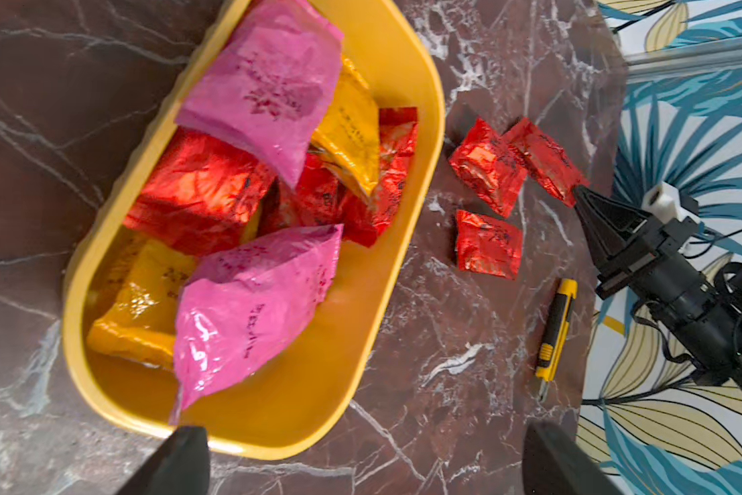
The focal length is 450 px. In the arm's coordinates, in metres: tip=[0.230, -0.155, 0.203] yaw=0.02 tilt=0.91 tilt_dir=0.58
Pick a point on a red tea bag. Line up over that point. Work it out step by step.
Red tea bag: at (484, 162)
Spot straight below the gripper: (113, 303)
Error right in the picture ≈ 0.328 m
Error up in the picture ≈ 0.059 m
Picture right, in the arm's axes = (cos(yaw), sin(yaw)) = (cos(0.02), sin(0.02)) = (1.000, 0.020)
Picture up, in the arm's axes = (-sin(yaw), cos(yaw)) = (-0.020, 1.000)
Move = error right × picture right + error up × picture up = 0.328 × (1.000, 0.020) + 0.059 × (-0.020, 1.000) = (0.327, 0.066) m
Target = tip + move = (0.230, -0.155) + (0.327, 0.066) = (0.557, -0.089) m
Distance to move = √(0.327² + 0.066²) = 0.334 m
Lined up already (within 0.02 m)? 0.334 ≥ 0.02, so no
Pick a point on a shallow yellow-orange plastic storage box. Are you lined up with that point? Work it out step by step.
Shallow yellow-orange plastic storage box: at (269, 416)
Spot straight below the gripper: (113, 303)
Error right in the picture ≈ 0.076 m
Error up in the picture ≈ -0.074 m
Picture right, in the arm's axes = (cos(yaw), sin(yaw)) = (cos(0.02), sin(0.02)) = (1.000, 0.020)
Picture up, in the arm's axes = (-sin(yaw), cos(yaw)) = (-0.020, 1.000)
Move = error right × picture right + error up × picture up = 0.076 × (1.000, 0.020) + (-0.074) × (-0.020, 1.000) = (0.077, -0.072) m
Target = tip + move = (0.230, -0.155) + (0.077, -0.072) = (0.307, -0.227) m
Distance to move = √(0.077² + (-0.072)²) = 0.105 m
Lined up (within 0.02 m)? 0.105 ≥ 0.02, so no
